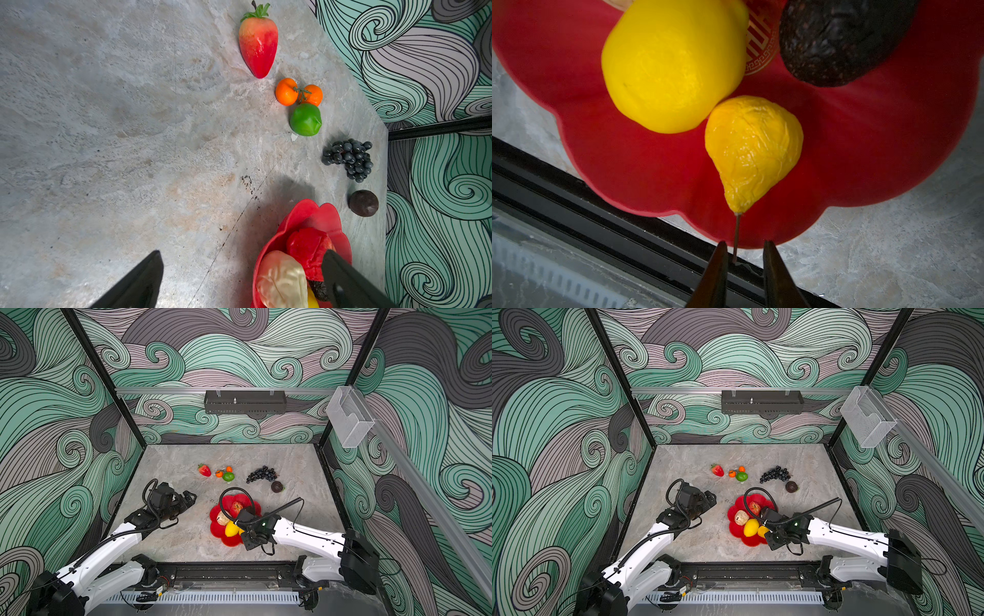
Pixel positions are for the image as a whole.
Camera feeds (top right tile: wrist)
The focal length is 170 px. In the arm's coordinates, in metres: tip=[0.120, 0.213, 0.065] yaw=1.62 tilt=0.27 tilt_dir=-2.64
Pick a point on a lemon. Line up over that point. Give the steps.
Lemon: at (672, 66)
Spot straight below the gripper: (744, 239)
Error right in the picture ~ -0.030 m
Error up in the picture ~ 0.087 m
Picture right, in the arm's axes = (cos(yaw), sin(yaw)) = (cos(1.62), sin(1.62)) = (-0.049, 0.999)
Picture up, in the arm's axes = (-sin(yaw), cos(yaw)) = (-0.999, -0.049)
Move = error right * picture right + error up * picture up = -0.030 * (-0.049, 0.999) + 0.087 * (-0.999, -0.049) = (-0.085, -0.034) m
New position = tip + move = (0.120, 0.213) + (-0.085, -0.034) = (0.035, 0.179) m
Length of the move = sqrt((-0.085)**2 + (-0.034)**2) = 0.092 m
Lined up before moving (within 0.02 m)? 0.092 >= 0.02, so no
